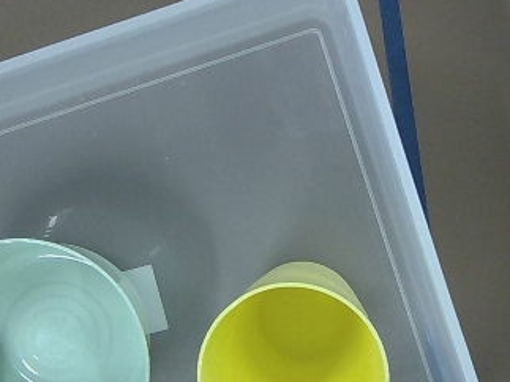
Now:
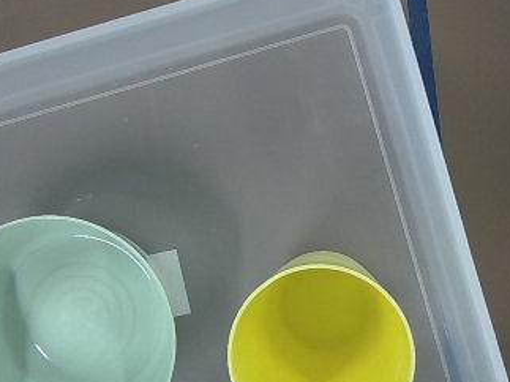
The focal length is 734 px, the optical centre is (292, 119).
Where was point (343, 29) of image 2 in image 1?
[314, 33]
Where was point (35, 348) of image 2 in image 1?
[12, 369]
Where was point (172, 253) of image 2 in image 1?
[147, 268]
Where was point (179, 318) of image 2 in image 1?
[156, 334]
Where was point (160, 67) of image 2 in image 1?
[128, 78]
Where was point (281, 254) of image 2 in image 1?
[259, 266]
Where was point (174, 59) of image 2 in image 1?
[142, 70]
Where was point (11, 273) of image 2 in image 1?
out of view
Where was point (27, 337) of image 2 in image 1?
[4, 358]
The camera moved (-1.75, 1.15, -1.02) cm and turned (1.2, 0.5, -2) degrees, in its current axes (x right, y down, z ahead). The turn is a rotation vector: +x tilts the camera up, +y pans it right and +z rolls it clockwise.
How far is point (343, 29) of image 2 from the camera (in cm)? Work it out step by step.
Same point in image 1: (314, 33)
Lens distortion: small
Without the rotation = (314, 33) rotated by (-1.2, -0.5, 2) degrees = (310, 49)
Disparity in x = 310 - 343 = -33 px
Pixels from centre = 310 - 292 = 18 px
Depth = (focal length · move right - pixels from centre · move ahead) / disparity = (734 · (-1.75) - 18 · (-1.02)) / (-33) = (-1284.5 - (-18.36)) / (-33) = -1266.14 / (-33) = 38.4 cm
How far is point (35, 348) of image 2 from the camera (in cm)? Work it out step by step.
Same point in image 1: (12, 369)
Lens distortion: small
Without the rotation = (12, 369) rotated by (-1.2, -0.5, 2) degrees = (-6, 377)
Disparity in x = -6 - 35 = -41 px
Pixels from centre = -6 - 292 = -298 px
Depth = (focal length · move right - pixels from centre · move ahead) / disparity = (734 · (-1.75) - (-298) · (-1.02)) / (-41) = (-1284.5 - 303.96) / (-41) = -1588.46 / (-41) = 38.7 cm
